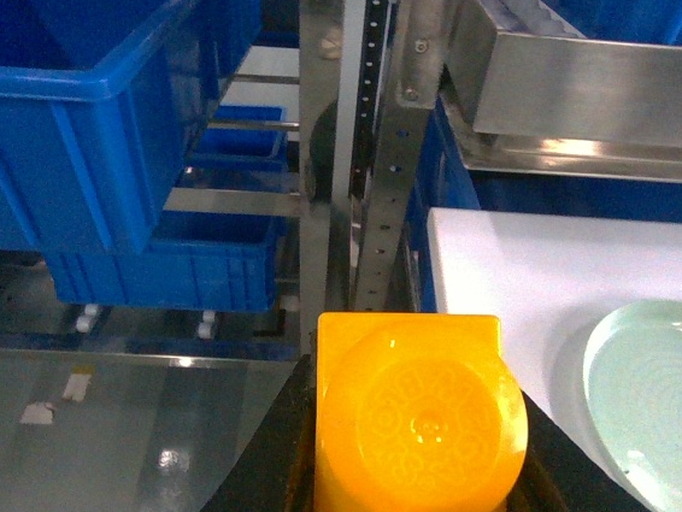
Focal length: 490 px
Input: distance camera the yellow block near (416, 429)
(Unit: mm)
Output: about 66 mm
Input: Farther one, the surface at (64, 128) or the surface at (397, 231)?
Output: the surface at (397, 231)
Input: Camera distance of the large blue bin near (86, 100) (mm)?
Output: about 336 mm
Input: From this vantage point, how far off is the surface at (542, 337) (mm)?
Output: about 376 mm
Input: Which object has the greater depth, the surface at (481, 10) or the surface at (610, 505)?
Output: the surface at (481, 10)
